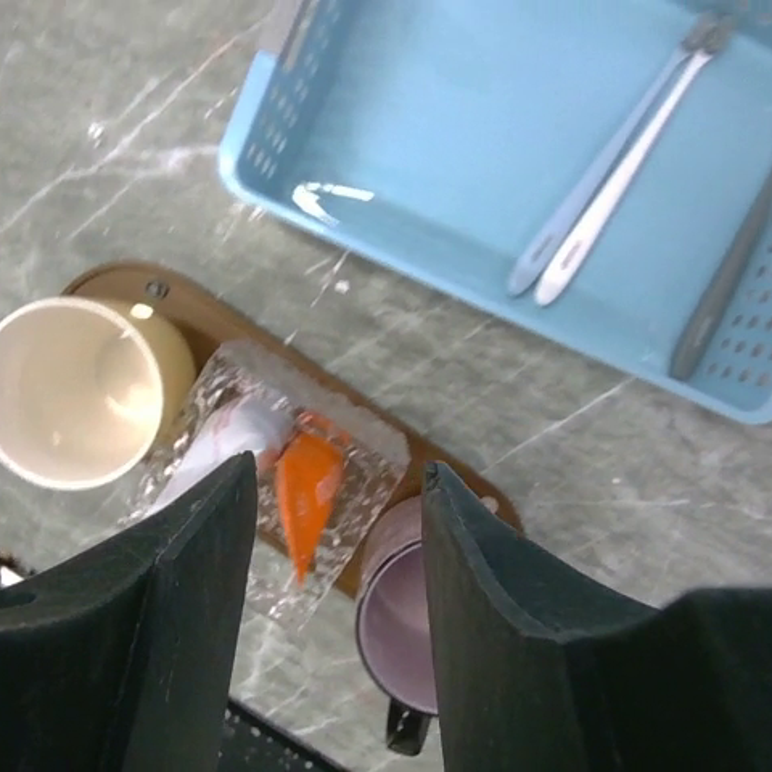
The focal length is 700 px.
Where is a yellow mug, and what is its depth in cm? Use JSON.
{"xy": [86, 370], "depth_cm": 36.8}
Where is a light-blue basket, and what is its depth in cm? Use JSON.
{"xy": [431, 111], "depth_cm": 39.6}
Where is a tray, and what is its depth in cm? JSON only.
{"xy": [137, 282], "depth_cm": 38.6}
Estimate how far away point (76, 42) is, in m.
0.397
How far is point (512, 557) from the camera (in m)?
0.090
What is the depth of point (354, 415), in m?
0.352
